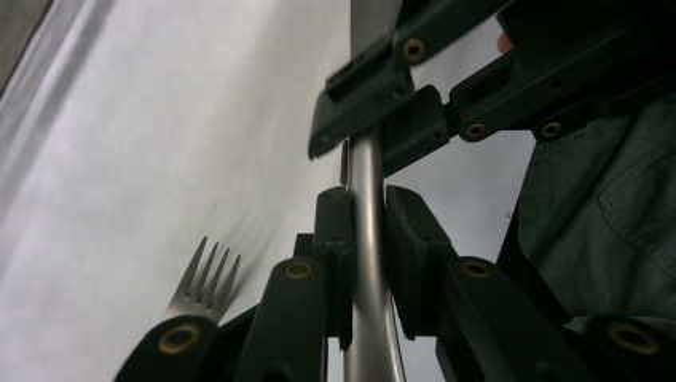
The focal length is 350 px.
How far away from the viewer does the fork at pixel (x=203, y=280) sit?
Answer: Roughly 165 millimetres
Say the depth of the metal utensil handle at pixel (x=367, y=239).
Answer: Roughly 90 millimetres
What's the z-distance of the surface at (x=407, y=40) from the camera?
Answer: Roughly 90 millimetres
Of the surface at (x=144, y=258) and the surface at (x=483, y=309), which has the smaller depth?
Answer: The surface at (x=483, y=309)
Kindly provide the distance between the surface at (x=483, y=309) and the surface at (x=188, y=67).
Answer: Roughly 172 millimetres
